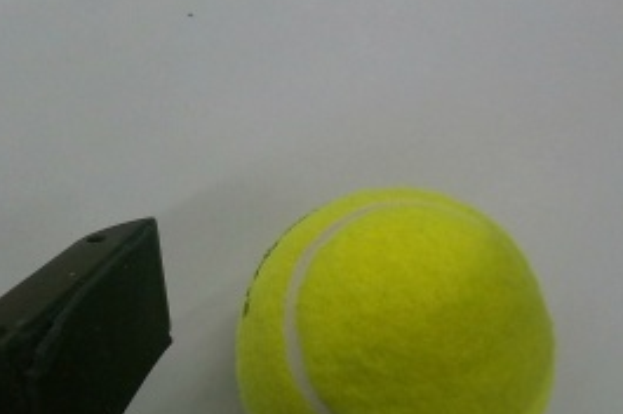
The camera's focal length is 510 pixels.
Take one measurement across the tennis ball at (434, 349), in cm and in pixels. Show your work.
Actual size ≈ 5.8 cm
Edges: (238, 349), (551, 349)
Size in pixels = 551 − 238 = 313 px
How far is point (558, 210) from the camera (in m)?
0.178
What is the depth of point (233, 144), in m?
0.154
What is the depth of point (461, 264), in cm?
8.6
